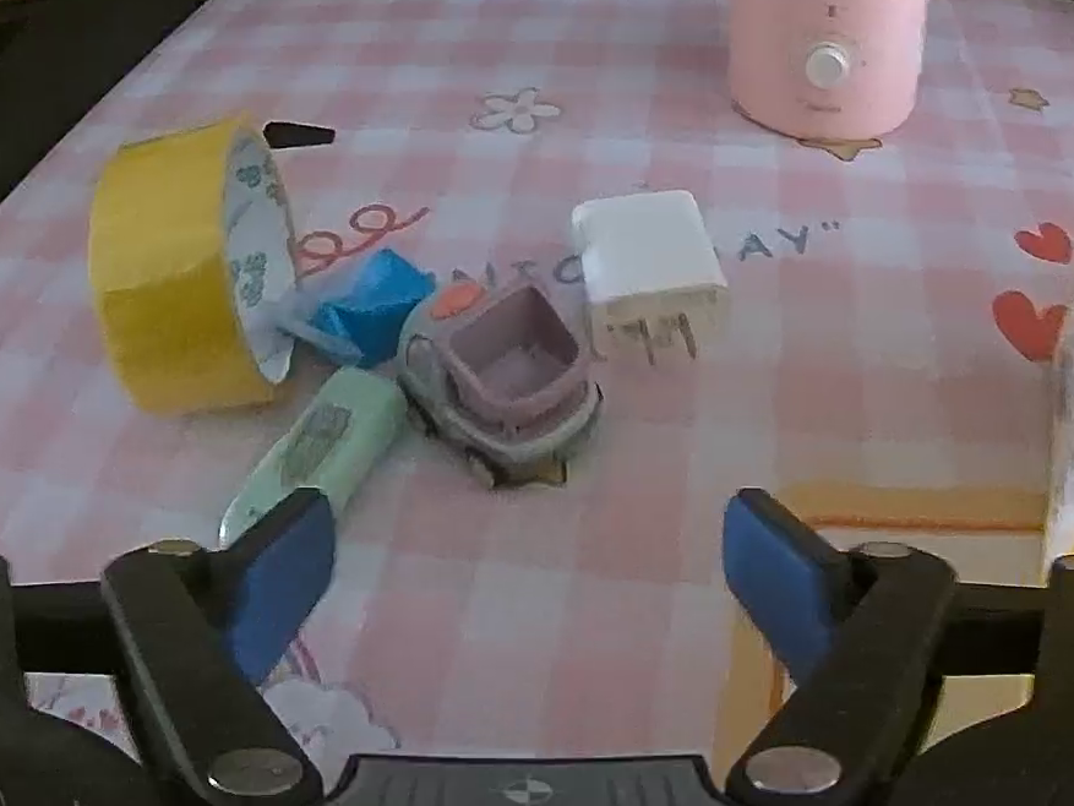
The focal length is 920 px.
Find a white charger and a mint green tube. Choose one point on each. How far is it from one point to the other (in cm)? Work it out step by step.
White charger: pixel (650, 272), depth: about 28.5 cm
Mint green tube: pixel (309, 447), depth: about 25.5 cm
Offset in the image plane: about 11.3 cm
Depth offset = 28.5 - 25.5 = 3.0 cm
Straight-line distance = sqrt(offset in the image plane^2 + depth offset^2) = sqrt(11.3^2 + 3.0^2) = 11.7 cm
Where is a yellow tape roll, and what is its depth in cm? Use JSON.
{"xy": [183, 272], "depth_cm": 24.4}
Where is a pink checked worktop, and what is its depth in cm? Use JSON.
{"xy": [617, 63], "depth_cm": 43.6}
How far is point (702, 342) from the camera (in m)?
0.297
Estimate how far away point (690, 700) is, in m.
0.209
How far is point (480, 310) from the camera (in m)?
0.252
